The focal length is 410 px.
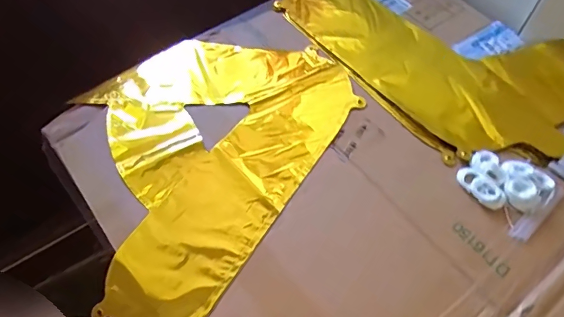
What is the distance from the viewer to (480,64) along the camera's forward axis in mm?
535

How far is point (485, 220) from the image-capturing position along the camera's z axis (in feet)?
1.365

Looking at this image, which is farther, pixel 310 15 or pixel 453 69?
pixel 310 15

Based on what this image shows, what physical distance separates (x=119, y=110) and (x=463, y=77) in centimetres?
42.2

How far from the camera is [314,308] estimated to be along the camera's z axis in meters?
0.380

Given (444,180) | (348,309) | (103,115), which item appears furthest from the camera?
(103,115)

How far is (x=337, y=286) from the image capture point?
0.389 m

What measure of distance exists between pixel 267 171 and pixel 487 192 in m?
0.227

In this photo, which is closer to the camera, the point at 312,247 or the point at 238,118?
the point at 312,247

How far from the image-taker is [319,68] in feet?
1.713

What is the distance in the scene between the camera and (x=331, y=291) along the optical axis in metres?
0.387

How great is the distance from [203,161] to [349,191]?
160mm

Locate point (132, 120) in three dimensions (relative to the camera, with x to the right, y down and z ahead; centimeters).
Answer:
(-17.5, -4.4, 48.6)

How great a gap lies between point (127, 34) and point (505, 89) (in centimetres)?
81.7

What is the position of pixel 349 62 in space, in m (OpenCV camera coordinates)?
(0.086, -0.123, 0.533)

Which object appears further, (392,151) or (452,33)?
(452,33)

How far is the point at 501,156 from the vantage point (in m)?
0.452

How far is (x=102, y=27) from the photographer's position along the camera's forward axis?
90.6 cm

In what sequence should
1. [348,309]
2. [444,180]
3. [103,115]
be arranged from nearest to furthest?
[348,309], [444,180], [103,115]

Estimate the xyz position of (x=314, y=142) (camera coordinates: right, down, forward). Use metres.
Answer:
(0.037, -0.018, 0.466)

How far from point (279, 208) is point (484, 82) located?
1.009 feet

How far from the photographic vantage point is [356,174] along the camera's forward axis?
44.8 cm

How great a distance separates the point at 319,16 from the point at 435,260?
36.1 centimetres
